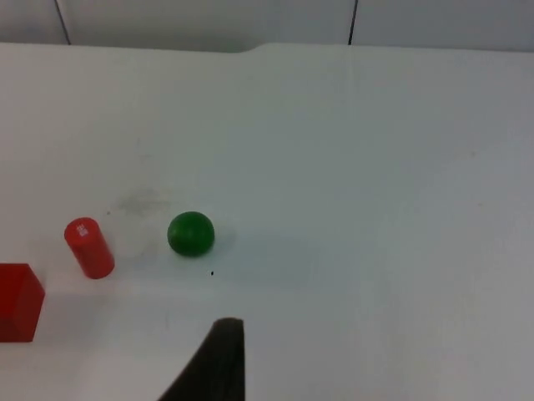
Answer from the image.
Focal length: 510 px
> Planning a pinch grasp: is the green ball narrower than the 4 in finger gap? Return JSON.
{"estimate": true}
> What's the z-distance of the cube from the camera? Answer in inches. Return JSON.
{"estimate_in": 16.1}
